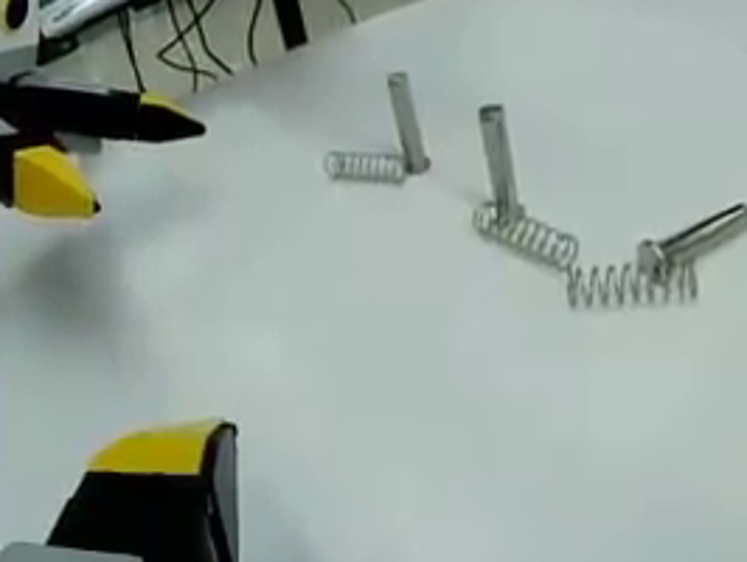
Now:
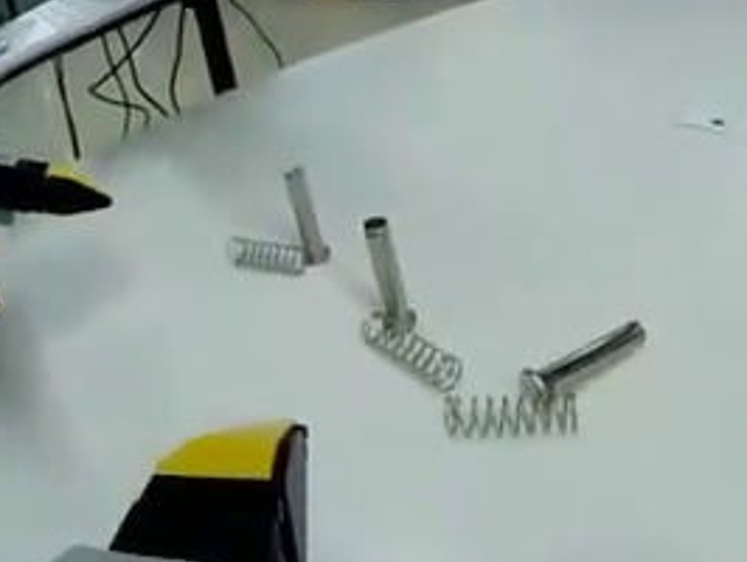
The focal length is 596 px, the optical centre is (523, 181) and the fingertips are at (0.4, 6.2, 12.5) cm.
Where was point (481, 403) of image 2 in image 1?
[602, 273]
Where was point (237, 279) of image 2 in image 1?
[335, 191]
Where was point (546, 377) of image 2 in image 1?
[665, 247]
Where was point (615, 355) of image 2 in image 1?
[728, 230]
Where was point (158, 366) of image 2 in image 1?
[255, 271]
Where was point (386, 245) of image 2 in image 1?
[500, 132]
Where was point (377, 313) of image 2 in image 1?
[488, 203]
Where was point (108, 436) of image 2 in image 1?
[198, 339]
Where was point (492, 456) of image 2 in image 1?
[610, 324]
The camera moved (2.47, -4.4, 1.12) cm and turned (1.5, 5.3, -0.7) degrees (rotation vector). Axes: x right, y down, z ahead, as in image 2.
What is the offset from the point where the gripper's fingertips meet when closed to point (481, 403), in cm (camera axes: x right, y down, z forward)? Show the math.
Same point in image 1: (602, 273)
Lens distortion: too large to triangulate
Estimated depth ≈ 23.4 cm
Right of the camera ≈ -1.7 cm
Down from the camera ≈ 9.2 cm
Offset = (right, down, depth) - fingertips = (-1.7, 9.2, 23.4) - (0.4, 6.2, 12.5) = (-2.1, 3.0, 10.9) cm
Between the fingers? no
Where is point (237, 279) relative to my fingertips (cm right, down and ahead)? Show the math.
Same point in image 1: (335, 191)
Lens distortion: too large to triangulate
Estimated depth ≈ 31.5 cm
Right of the camera ≈ -16.7 cm
Down from the camera ≈ 5.7 cm
Offset = (right, down, depth) - fingertips = (-16.7, 5.7, 31.5) - (0.4, 6.2, 12.5) = (-17.1, -0.5, 19.0) cm
Between the fingers? no
